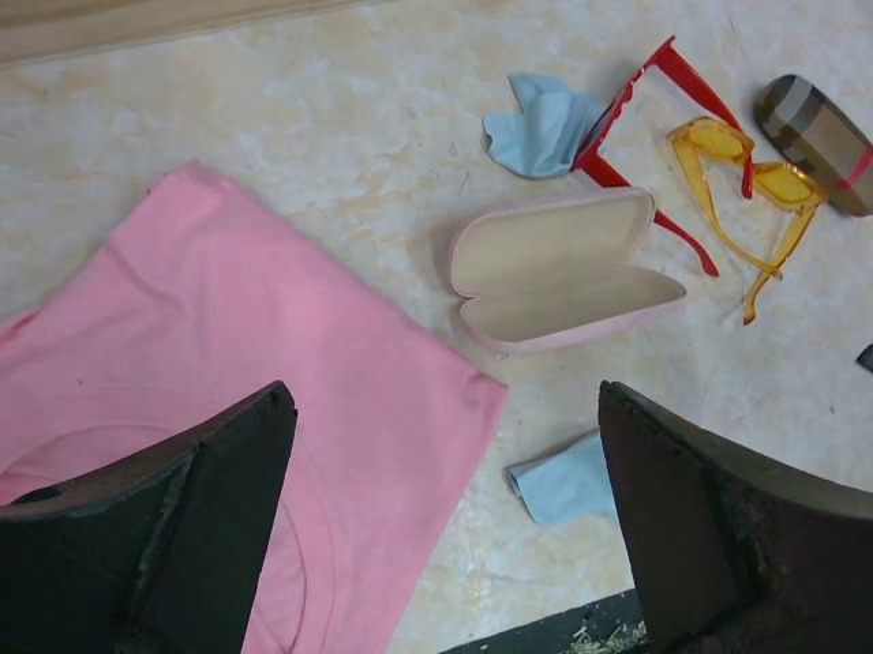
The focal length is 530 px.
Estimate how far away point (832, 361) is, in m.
0.463
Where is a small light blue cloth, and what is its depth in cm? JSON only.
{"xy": [535, 143], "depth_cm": 38.0}
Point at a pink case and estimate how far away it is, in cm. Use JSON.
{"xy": [540, 271], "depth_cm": 36.7}
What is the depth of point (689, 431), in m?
0.106
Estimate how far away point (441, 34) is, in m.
0.388
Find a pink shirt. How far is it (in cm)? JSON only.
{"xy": [208, 300], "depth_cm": 26.5}
